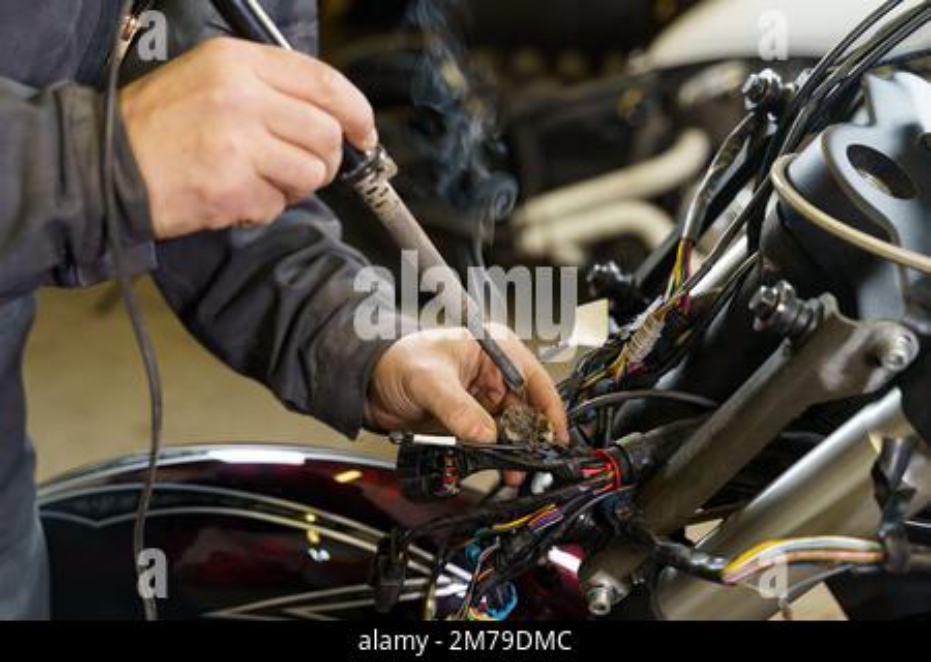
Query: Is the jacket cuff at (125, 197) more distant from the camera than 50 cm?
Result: Yep.
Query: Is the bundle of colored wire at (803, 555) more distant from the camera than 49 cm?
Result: Yep.
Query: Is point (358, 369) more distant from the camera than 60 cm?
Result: Yep.
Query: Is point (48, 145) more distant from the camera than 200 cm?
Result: Nope.
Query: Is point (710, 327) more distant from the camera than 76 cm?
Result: Yep.
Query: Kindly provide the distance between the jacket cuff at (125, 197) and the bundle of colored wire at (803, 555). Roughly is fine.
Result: 35 cm.
